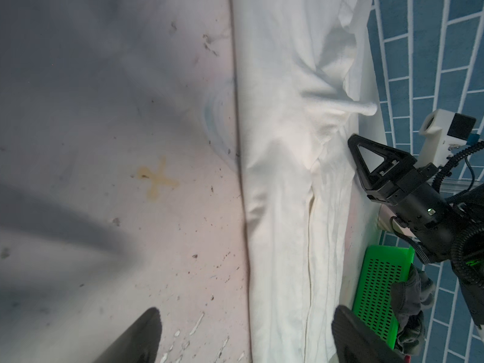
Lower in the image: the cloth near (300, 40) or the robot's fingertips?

the robot's fingertips

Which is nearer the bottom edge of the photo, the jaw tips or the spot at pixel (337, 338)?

the spot at pixel (337, 338)

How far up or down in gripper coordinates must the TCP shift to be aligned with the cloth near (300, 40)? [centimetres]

12.1 up

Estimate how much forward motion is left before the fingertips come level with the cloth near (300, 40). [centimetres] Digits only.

14.5

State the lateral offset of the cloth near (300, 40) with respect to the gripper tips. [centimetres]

4.9 to the right

